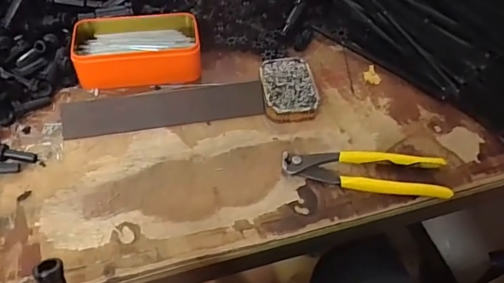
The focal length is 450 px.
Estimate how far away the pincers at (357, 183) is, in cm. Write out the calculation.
Edges: (282, 153), (445, 165)
Actual size ≈ 16.7 cm
Size in pixels = sqrt((445 - 282)^2 + (165 - 153)^2) = 163 px
Distance = focal length * actual size / size in pixels = 450 * 16.7 / 163 = 46.1 cm
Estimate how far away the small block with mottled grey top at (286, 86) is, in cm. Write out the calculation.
Edges: (289, 57), (289, 121)
Actual size ≈ 7.5 cm
Size in pixels = 121 - 57 = 64 px
Distance = focal length * actual size / size in pixels = 450 * 7.5 / 64 = 52.7 cm
